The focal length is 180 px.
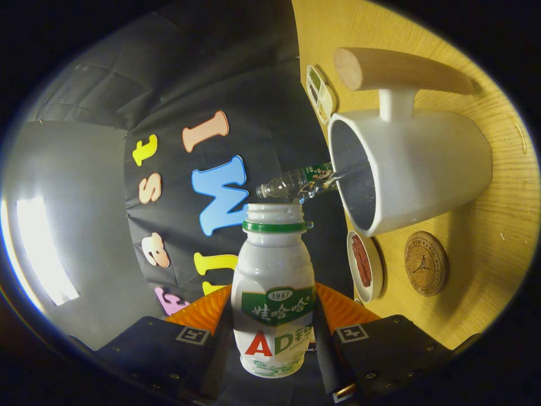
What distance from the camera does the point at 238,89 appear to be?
840 mm

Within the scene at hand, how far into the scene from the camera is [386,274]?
0.820ft

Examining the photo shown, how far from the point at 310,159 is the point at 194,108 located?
0.79 m

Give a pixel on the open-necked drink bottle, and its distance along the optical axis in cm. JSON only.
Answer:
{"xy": [273, 293], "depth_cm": 8.9}

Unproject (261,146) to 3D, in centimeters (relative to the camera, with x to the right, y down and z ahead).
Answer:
(-4.3, -28.9, 79.6)

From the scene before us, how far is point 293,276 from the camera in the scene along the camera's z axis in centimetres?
9.5

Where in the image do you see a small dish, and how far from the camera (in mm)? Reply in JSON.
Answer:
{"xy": [364, 267], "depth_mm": 308}

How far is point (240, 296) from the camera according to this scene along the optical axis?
0.308ft

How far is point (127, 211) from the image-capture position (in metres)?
1.05

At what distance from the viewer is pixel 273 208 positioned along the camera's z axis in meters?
0.10

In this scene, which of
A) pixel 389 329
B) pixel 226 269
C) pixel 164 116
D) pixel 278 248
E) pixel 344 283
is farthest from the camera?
pixel 164 116

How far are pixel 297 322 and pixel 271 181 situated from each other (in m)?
0.29

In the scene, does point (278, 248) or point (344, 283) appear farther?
point (344, 283)

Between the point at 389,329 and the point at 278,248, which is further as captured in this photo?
the point at 278,248

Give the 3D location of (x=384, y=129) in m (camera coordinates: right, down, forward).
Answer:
(0.046, -0.035, 0.060)

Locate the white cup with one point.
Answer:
(417, 170)

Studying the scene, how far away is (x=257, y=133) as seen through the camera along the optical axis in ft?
2.64

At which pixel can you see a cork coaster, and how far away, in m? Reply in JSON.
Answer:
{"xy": [426, 263], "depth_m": 0.125}

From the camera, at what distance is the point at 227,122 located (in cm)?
85.0

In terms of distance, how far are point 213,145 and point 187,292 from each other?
3.029 ft

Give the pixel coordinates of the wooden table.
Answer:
[496, 243]

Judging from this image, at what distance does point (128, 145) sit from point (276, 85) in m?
1.20
